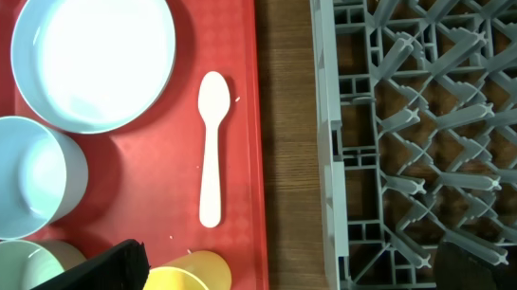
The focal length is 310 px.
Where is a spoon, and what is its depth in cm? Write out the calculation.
Pixel: (213, 93)
Edge pixels: (214, 72), (214, 226)
Size in the image = 226 − 72 = 154 px
Physical size ≈ 15.9 cm
Distance from the camera = focal length × physical size / size in the image = 310 × 15.9 / 154 = 32.0 cm
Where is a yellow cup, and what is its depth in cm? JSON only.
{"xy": [187, 289], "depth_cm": 31.0}
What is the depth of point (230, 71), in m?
0.33
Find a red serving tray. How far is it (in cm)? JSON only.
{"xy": [138, 206], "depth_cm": 32.9}
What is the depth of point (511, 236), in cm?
27.2
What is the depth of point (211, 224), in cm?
31.4
